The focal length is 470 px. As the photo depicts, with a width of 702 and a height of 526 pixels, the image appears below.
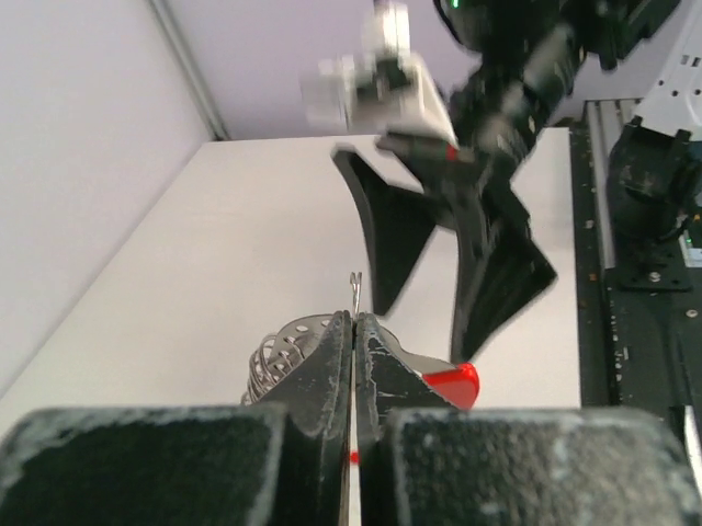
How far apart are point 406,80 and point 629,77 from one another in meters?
0.697

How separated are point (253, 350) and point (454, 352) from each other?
369mm

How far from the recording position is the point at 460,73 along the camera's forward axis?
0.806m

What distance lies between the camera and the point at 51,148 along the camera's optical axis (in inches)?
26.97

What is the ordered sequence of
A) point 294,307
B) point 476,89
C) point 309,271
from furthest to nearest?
point 309,271 > point 294,307 > point 476,89

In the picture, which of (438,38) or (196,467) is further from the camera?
(438,38)

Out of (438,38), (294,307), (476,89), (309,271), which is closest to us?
(476,89)

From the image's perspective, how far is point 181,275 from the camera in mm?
721

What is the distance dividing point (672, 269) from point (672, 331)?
82 mm

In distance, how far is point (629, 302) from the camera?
1.673ft

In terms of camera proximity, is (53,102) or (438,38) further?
(438,38)

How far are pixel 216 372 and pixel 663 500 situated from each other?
593 mm

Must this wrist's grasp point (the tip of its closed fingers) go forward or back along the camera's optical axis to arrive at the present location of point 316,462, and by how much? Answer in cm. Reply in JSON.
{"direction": "back", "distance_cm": 10.2}

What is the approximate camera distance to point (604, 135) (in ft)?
2.340

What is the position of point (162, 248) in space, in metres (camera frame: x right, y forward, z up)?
(-0.308, 0.777, 0.024)

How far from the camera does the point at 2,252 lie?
24.75 inches

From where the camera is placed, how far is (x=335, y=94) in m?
0.225

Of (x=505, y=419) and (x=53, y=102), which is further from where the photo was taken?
(x=53, y=102)

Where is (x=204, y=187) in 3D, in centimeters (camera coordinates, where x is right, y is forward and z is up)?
(-27.0, 87.4, 13.9)

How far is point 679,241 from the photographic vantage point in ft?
1.780

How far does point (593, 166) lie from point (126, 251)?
75.1 cm

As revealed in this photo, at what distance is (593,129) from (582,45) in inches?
20.35

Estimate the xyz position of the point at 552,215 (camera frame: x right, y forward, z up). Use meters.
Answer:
(0.275, 0.636, 0.065)

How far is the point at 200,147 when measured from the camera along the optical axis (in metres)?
0.993

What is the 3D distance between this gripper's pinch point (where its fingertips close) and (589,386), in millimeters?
411

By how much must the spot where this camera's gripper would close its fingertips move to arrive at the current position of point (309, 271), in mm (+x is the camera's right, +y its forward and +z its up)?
(-59, 515, 7)

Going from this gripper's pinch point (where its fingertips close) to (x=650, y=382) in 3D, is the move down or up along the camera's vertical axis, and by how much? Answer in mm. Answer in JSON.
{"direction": "down", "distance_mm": 98}
